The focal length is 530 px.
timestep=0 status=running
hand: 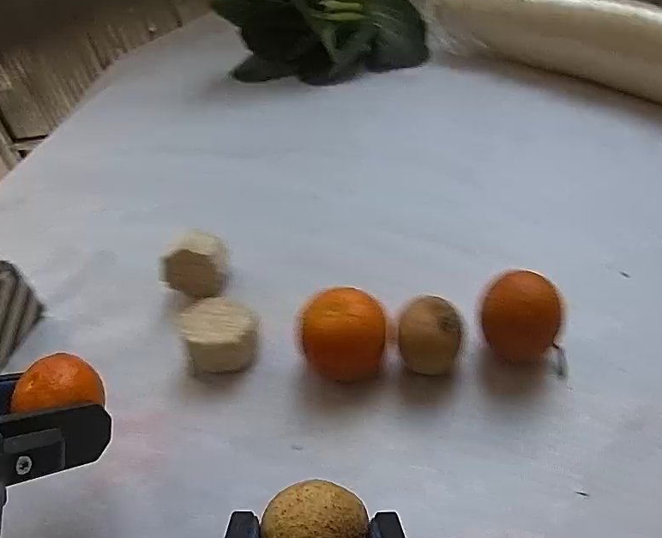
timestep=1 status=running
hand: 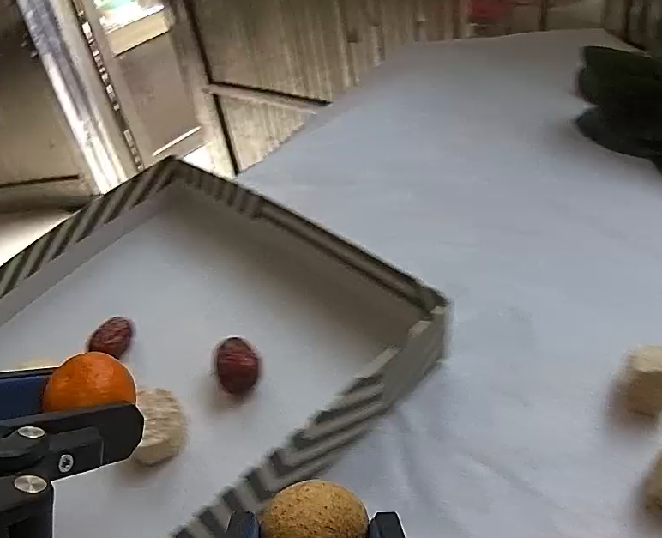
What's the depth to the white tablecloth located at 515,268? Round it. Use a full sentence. The white tablecloth located at 515,268 is at a depth of 0.27 metres.
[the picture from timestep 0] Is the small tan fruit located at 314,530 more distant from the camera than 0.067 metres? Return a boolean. True
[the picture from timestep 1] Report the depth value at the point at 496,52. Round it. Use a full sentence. The point at 496,52 is at a depth of 0.51 metres.
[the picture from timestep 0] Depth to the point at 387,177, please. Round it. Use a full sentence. The distance from the camera to the point at 387,177 is 0.28 metres.
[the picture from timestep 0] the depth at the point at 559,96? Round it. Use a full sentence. The distance from the camera to the point at 559,96 is 0.32 metres.
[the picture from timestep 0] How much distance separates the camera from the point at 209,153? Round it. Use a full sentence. The scene depth at the point at 209,153 is 0.33 metres.
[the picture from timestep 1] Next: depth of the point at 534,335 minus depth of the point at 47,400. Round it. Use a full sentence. The camera's distance to the point at 534,335 is greater than its distance to the point at 47,400 by 0.09 metres.
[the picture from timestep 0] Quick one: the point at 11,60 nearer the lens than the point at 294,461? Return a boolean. False
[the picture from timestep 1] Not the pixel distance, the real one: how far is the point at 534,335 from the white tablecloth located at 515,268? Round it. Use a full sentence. The distance of the point at 534,335 from the white tablecloth located at 515,268 is about 0.05 metres.
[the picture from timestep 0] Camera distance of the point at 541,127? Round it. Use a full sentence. The estimated depth of the point at 541,127 from the camera is 0.29 metres.
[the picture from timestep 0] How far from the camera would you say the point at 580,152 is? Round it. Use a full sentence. The range from the camera to the point at 580,152 is 0.27 metres.
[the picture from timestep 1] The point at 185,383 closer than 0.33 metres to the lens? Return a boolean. True
